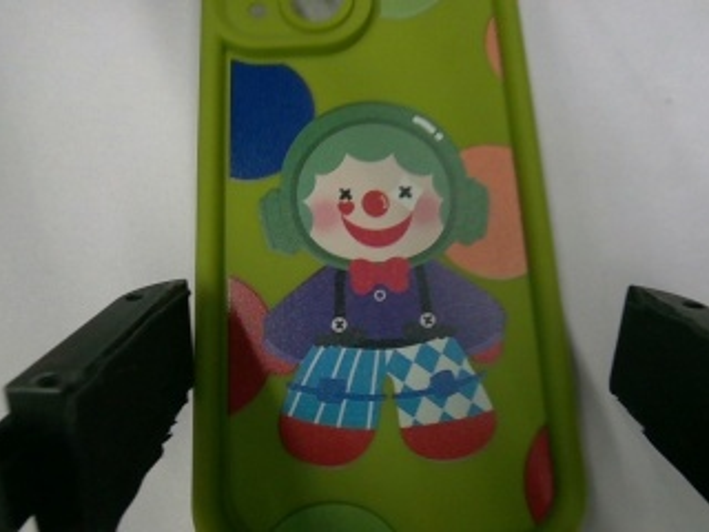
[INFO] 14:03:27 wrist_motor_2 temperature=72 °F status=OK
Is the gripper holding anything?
No, its black jaws are open on either side of the green phone case.
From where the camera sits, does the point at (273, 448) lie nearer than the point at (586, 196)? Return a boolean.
True
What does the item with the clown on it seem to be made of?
Soft plastic or silicone
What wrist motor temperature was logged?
72 °F
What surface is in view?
It is a plain, whitish surface.
